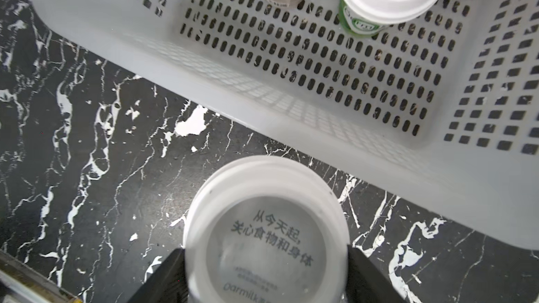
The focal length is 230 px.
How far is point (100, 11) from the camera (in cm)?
17.3
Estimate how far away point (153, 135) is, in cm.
24.8
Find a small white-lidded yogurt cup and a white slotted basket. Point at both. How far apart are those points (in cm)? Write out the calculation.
Small white-lidded yogurt cup: at (294, 287), depth ~ 9.5 cm
White slotted basket: at (458, 109), depth ~ 19.8 cm
Offset across the image ~ 17.0 cm
Depth offset = 19.8 - 9.5 = 10.3 cm
Distance = sqrt(offset across the image**2 + depth offset**2) = sqrt(17.0**2 + 10.3**2) = 19.9 cm
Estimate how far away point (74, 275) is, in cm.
25.5
